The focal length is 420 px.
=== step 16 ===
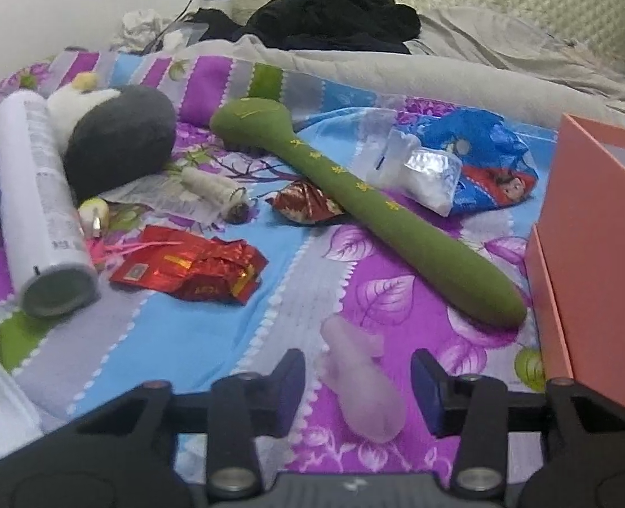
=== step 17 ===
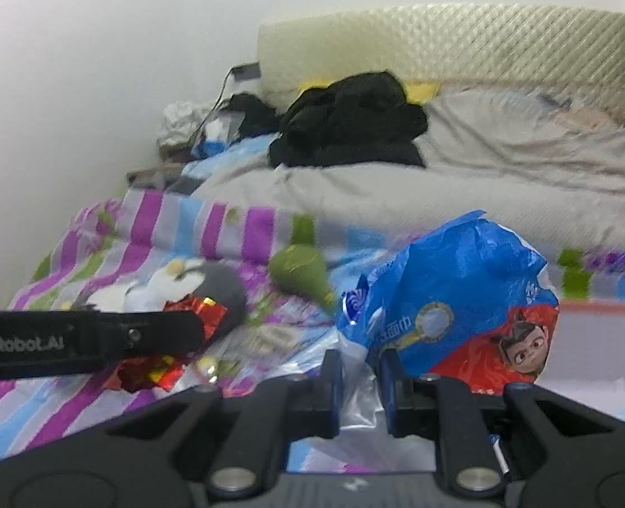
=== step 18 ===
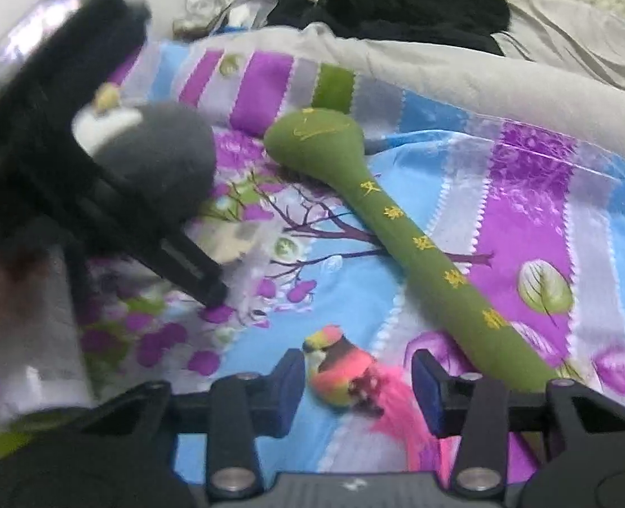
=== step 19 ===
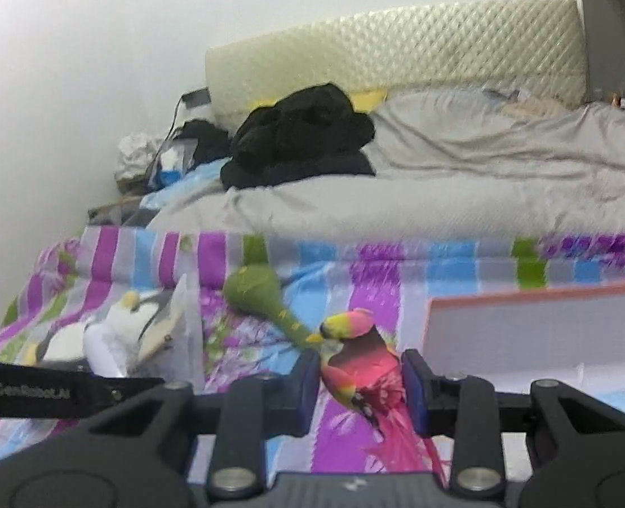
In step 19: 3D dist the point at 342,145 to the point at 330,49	102.0 centimetres
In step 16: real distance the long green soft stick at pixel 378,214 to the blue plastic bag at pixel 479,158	14.0 centimetres
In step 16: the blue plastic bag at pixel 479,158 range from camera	38.3 centimetres
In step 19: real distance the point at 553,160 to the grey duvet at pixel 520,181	20.2 centimetres
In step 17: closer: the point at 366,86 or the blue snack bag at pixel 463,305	The blue snack bag at pixel 463,305
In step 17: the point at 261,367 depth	56.4 centimetres
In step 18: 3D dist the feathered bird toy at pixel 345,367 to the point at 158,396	13.0 centimetres
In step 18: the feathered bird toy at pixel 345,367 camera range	20.7 centimetres
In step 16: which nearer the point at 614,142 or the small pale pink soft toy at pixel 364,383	The small pale pink soft toy at pixel 364,383
